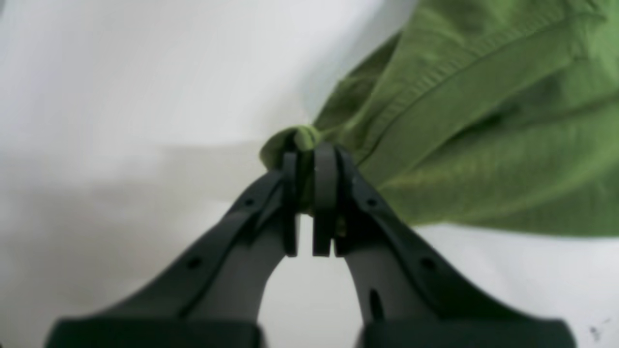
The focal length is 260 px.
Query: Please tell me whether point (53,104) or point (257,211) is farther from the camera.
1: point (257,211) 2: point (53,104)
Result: 2
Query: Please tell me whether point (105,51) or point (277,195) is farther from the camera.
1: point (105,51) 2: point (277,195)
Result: 1
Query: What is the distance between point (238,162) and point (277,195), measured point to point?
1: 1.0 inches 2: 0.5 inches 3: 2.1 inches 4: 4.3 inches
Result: 4
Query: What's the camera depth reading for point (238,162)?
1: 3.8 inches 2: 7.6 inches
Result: 2
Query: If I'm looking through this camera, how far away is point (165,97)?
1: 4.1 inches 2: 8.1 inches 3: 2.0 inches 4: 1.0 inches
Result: 2
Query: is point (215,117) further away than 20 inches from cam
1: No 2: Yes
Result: 1
